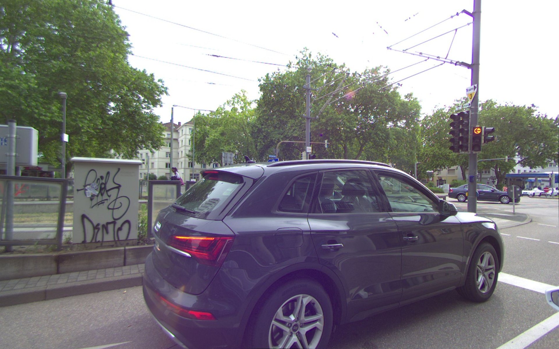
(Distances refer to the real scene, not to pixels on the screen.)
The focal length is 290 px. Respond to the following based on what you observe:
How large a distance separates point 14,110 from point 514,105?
254 feet

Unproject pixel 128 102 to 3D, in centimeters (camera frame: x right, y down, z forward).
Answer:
(-1686, -781, 3159)

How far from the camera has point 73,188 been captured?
12.8 feet

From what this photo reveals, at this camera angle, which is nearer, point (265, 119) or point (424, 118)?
point (265, 119)

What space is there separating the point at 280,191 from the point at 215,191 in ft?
3.35

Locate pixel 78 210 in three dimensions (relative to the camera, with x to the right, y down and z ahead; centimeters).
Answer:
(-279, 45, 394)

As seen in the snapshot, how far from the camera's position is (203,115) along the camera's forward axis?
6601 centimetres

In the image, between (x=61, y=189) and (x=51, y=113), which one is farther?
(x=51, y=113)

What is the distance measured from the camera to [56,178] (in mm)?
3789

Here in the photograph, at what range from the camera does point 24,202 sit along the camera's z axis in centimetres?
1021

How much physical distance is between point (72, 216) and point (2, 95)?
2393 centimetres

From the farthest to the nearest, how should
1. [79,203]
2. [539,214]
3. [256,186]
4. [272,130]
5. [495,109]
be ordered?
[495,109]
[272,130]
[539,214]
[79,203]
[256,186]

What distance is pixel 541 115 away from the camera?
2532 inches

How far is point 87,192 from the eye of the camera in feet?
13.1

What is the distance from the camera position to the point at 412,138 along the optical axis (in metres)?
44.4

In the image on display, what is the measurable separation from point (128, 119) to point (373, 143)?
32.6 meters

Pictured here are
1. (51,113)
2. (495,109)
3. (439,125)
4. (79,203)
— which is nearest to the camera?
(79,203)

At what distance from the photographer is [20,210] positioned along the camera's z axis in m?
10.1

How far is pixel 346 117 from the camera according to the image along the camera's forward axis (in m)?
35.7

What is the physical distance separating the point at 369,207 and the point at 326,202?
2.96 ft

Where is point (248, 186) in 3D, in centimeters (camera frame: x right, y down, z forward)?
(-26, 7, 223)

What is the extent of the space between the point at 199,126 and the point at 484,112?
199 ft

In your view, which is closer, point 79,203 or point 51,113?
point 79,203
